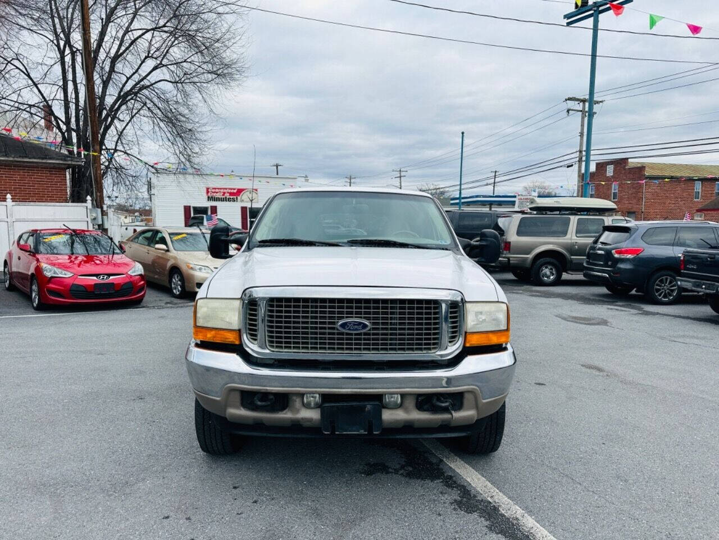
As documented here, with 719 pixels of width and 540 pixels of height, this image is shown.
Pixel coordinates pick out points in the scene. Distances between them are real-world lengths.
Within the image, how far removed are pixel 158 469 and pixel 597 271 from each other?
10.5 m

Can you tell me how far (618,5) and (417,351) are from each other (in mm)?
16326

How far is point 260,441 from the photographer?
12.4 feet

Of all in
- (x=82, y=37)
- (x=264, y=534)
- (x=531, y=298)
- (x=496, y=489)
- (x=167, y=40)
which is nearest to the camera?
(x=264, y=534)

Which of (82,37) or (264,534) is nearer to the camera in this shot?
(264,534)

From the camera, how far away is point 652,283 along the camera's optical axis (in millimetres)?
10969

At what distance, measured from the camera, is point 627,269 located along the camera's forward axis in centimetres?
1101

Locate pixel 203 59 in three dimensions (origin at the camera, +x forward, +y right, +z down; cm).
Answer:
(1908, -549, -741)

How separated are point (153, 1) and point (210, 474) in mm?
19121

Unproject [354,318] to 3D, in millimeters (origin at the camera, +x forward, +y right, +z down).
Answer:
(2947, -26, 265)

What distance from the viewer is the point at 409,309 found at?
297cm

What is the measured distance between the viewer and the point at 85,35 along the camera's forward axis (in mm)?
13617

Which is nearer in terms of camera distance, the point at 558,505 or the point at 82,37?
the point at 558,505

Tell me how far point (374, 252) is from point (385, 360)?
1.00 meters

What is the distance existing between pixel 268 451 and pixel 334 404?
3.43 feet

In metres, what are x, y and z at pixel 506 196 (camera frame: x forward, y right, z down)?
(43.41, 11.78, -5.92)

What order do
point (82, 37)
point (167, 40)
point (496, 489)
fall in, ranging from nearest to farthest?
point (496, 489)
point (82, 37)
point (167, 40)

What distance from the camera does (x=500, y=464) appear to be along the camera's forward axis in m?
3.47

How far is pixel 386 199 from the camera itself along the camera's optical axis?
15.5 feet

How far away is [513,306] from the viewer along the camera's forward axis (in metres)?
10.3

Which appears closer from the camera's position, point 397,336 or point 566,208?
point 397,336

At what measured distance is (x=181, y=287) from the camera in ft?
36.9

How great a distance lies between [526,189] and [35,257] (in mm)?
73013
